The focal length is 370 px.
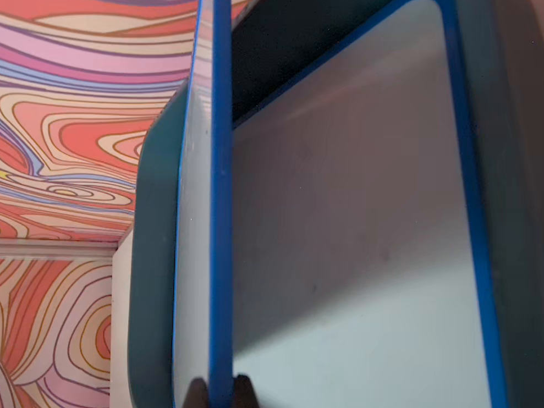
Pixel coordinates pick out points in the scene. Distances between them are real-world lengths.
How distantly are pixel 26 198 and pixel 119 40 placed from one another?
40.9cm

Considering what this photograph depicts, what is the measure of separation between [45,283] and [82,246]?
0.105 meters

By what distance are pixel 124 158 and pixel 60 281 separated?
1.382 feet

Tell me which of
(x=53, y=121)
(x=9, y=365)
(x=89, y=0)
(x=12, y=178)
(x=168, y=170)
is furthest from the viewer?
(x=9, y=365)

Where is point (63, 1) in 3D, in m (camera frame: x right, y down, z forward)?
(-0.182, -0.164, 0.294)

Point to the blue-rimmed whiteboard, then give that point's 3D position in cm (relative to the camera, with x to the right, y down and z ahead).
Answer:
(221, 143), at (-1.4, -1.5, 9.7)

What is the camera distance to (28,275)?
0.751 m

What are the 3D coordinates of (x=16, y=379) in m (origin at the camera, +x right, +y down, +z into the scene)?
(-0.509, 0.325, 0.689)

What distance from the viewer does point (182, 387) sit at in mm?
206

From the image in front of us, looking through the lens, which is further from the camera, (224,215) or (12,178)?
(12,178)

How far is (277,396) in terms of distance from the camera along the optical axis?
0.277m

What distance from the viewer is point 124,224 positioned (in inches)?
29.84

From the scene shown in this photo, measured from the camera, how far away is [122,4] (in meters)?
0.307

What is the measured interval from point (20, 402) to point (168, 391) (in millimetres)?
566

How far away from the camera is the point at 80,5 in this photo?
30.1cm

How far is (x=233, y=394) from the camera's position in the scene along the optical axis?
0.086 meters

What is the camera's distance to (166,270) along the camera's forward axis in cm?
36.7
